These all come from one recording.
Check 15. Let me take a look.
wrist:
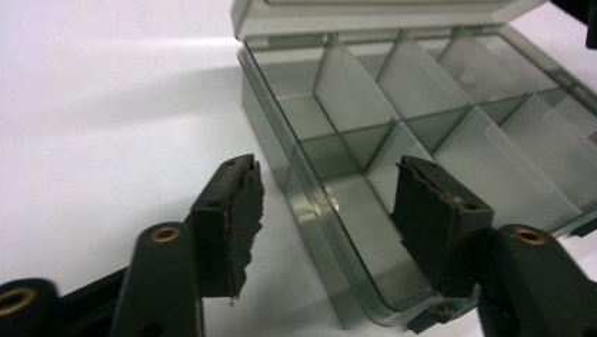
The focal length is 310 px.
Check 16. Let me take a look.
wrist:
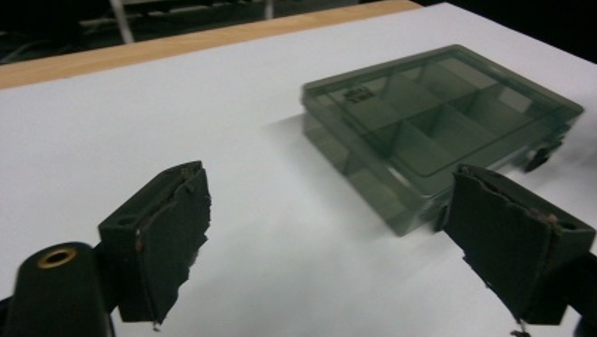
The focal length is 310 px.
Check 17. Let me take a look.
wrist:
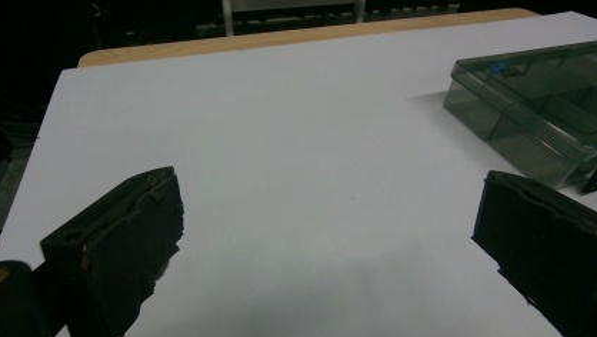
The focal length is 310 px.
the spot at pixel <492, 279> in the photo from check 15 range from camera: 6.5cm
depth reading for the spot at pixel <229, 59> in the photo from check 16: 35.9cm
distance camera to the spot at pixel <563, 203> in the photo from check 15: 12.5cm
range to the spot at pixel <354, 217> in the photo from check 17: 21.0cm
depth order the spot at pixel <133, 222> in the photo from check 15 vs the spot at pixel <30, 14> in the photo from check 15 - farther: The spot at pixel <30, 14> in the photo from check 15
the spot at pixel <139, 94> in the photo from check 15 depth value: 16.5cm
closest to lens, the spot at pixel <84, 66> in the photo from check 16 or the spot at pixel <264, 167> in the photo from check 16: The spot at pixel <264, 167> in the photo from check 16
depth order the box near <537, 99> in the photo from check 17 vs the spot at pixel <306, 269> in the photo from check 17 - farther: The box near <537, 99> in the photo from check 17
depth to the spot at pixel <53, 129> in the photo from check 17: 27.0cm
